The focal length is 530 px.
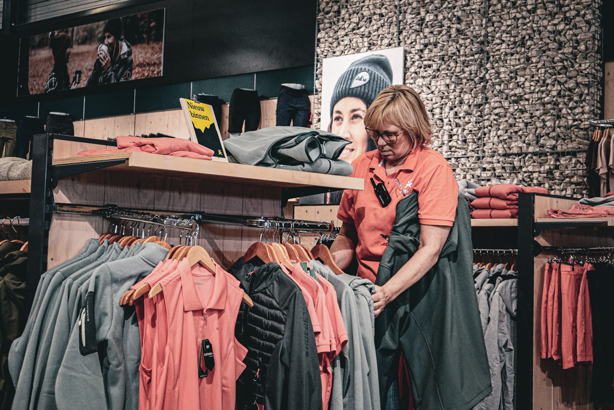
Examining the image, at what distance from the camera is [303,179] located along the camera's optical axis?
7.18 feet

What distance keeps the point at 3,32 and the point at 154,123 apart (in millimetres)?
3350

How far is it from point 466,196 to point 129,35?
5.08 meters

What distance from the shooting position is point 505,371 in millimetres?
3580

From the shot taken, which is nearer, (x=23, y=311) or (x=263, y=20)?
(x=23, y=311)

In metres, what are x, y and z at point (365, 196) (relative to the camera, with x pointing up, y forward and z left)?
(0.04, 2.49, -0.27)

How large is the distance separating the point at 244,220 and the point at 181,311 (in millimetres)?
608

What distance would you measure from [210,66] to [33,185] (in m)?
4.74

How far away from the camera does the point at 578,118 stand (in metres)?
4.56

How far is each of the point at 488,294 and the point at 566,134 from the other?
1849 millimetres

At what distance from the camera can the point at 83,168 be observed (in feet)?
6.49

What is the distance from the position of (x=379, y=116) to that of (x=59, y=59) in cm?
686

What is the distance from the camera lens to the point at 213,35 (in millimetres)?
6594

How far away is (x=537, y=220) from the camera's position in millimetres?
3545

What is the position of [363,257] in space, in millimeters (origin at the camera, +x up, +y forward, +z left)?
(-249, 2500, -265)

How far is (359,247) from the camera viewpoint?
2521 millimetres

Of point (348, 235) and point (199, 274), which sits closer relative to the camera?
point (199, 274)

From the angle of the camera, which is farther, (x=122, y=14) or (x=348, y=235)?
(x=122, y=14)

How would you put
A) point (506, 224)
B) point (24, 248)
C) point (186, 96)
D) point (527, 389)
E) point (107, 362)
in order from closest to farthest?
point (107, 362)
point (24, 248)
point (527, 389)
point (506, 224)
point (186, 96)

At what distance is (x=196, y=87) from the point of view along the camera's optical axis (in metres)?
6.72

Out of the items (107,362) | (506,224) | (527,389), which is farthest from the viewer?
(506,224)

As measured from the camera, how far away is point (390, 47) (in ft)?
18.0

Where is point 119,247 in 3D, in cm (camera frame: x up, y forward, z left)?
(-17, 210, 75)
